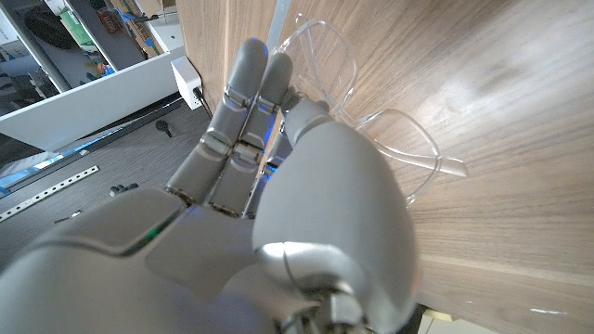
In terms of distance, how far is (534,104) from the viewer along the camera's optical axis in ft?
0.426

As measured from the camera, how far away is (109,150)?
1.626 m

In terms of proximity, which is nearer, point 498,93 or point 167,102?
point 498,93

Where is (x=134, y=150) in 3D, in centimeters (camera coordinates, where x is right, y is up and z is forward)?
(-128.8, 15.9, 166.8)

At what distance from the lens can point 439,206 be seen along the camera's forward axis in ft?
0.732

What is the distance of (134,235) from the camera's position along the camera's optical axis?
0.196 feet

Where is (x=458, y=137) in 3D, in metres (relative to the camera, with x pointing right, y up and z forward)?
(0.139, 0.026, 0.172)

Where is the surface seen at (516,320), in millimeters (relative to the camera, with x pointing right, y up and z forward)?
(249, -153, 229)

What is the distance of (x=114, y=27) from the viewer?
160.1cm

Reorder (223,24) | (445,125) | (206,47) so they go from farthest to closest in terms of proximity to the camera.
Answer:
1. (206,47)
2. (223,24)
3. (445,125)

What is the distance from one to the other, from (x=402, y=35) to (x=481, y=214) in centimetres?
16.7

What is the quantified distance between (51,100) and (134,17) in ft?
2.288

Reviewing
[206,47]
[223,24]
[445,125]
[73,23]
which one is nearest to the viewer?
[445,125]

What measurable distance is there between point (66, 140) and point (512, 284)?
2287 mm

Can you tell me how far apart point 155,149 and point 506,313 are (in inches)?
80.45

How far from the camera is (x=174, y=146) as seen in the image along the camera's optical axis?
1.748 m

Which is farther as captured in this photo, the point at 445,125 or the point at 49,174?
the point at 49,174

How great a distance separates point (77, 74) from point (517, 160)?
233.3 cm

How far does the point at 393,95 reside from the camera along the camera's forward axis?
19.6cm

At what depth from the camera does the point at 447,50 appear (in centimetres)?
14.8

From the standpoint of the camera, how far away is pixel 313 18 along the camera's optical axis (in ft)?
0.711

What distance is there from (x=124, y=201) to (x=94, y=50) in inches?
81.07
